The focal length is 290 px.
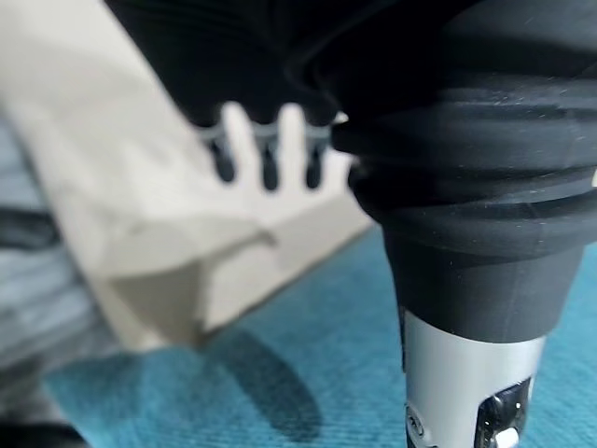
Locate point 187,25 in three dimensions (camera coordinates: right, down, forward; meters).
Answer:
(-0.027, -0.050, 0.068)

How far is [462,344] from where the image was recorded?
7.7 centimetres

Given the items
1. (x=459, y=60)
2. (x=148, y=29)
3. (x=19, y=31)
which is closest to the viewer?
(x=459, y=60)

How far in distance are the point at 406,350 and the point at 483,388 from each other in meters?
0.022

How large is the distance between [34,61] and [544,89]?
0.326m

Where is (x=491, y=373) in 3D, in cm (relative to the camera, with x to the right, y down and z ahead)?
(4.9, 3.5, 7.7)

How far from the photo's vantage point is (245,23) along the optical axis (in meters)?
0.068

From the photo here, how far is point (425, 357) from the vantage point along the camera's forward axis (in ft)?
0.279

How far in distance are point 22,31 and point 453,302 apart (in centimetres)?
33.6

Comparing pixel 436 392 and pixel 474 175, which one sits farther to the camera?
pixel 436 392

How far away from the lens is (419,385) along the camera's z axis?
9.0cm

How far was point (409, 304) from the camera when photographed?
0.083 m

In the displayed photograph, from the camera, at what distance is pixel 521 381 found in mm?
80

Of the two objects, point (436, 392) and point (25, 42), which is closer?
point (436, 392)

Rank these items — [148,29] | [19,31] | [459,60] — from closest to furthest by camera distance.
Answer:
[459,60]
[148,29]
[19,31]

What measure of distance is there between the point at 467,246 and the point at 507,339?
1.21 inches

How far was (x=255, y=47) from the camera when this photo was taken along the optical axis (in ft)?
0.249

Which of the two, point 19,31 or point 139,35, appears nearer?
point 139,35

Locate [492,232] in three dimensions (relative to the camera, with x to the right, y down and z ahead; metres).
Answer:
(0.036, -0.002, 0.056)

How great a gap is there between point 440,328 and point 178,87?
0.103 meters

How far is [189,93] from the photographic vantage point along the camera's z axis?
0.302 feet

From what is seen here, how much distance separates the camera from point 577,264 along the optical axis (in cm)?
7.0
